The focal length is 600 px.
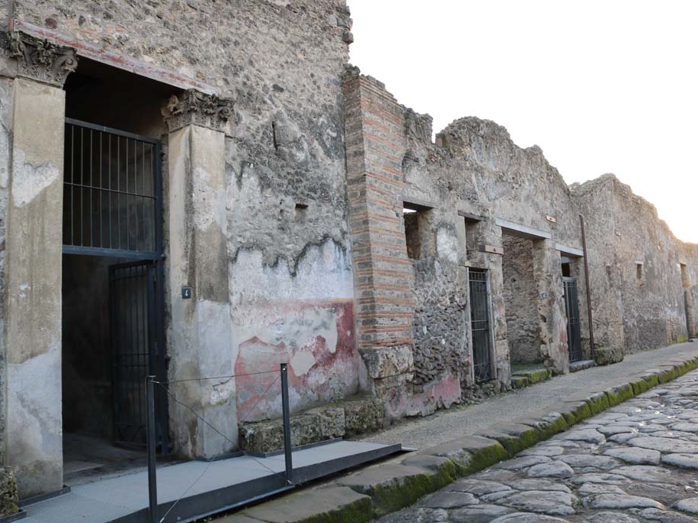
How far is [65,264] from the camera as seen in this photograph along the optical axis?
22.9 feet

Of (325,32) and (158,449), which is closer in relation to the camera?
(158,449)

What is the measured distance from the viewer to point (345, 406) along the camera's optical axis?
6.00 meters

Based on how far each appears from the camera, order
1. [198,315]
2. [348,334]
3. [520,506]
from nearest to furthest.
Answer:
[520,506]
[198,315]
[348,334]

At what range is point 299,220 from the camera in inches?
245

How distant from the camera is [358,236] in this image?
22.5 ft

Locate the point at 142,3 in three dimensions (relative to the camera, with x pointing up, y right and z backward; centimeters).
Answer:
(214, -171, -498)

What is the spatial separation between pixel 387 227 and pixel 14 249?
13.5ft

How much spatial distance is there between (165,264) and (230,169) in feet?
3.42

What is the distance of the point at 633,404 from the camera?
7198 millimetres

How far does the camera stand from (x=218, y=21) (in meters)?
5.64

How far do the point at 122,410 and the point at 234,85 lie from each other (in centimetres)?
333

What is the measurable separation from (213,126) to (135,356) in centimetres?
233

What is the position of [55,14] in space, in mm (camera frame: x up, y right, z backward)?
(1804, -2140, -4382)

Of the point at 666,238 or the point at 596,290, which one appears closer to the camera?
the point at 596,290

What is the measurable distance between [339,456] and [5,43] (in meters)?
3.81

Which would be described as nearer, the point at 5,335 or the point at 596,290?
the point at 5,335

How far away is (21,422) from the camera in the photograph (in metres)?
3.83

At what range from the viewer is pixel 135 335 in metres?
5.79

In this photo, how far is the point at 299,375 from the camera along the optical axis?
5.98 m

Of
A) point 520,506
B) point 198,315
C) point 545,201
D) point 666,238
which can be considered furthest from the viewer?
point 666,238

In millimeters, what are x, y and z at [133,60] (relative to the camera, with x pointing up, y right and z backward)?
(1626, -1738, -4852)

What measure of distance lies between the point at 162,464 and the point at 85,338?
235 centimetres
